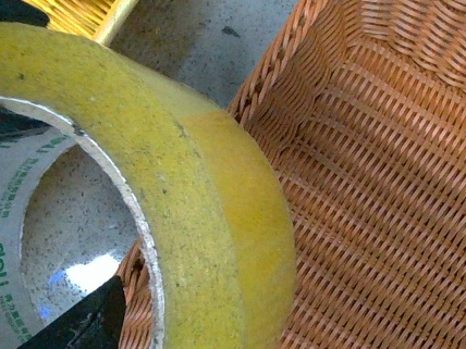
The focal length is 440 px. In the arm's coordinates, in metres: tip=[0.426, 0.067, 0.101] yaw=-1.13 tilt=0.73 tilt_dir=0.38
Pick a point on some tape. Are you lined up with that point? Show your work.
Tape: pixel (198, 186)
Where the gripper would land, going straight down: (287, 287)
Offset right in the image: about -0.022 m
Offset up in the image: about 0.021 m
Image right, in the arm's axes = (cos(yaw), sin(yaw)) = (cos(-1.13), sin(-1.13)) = (0.427, -0.904)
Image up, in the arm's axes = (-sin(yaw), cos(yaw)) = (0.904, 0.427)
Move = offset right * image right + offset up * image up = -0.022 * (0.427, -0.904) + 0.021 * (0.904, 0.427) = (0.010, 0.029) m
New position = tip + move = (0.426, 0.067) + (0.010, 0.029) = (0.436, 0.096) m
Distance to move = sqrt(0.010^2 + 0.029^2) = 0.031 m
Lined up (within 0.02 m)? 0.031 >= 0.02, so no
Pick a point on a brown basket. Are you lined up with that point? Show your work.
Brown basket: pixel (426, 115)
Where the gripper would land, going straight down: (287, 287)
Offset right in the image: about 0.112 m
Offset up in the image: about 0.114 m
Image right, in the arm's axes = (cos(yaw), sin(yaw)) = (cos(-1.13), sin(-1.13)) = (0.427, -0.904)
Image up, in the arm's axes = (-sin(yaw), cos(yaw)) = (0.904, 0.427)
Move = offset right * image right + offset up * image up = 0.112 * (0.427, -0.904) + 0.114 * (0.904, 0.427) = (0.151, -0.053) m
New position = tip + move = (0.426, 0.067) + (0.151, -0.053) = (0.577, 0.014) m
Distance to move = sqrt(0.151^2 + (-0.053)^2) = 0.160 m
Lined up (within 0.02 m)? 0.160 >= 0.02, so no
